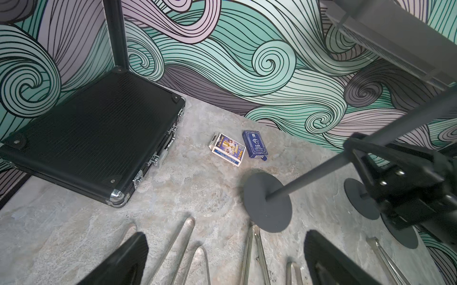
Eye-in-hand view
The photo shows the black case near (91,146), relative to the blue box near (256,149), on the left.
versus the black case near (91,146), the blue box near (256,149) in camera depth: farther
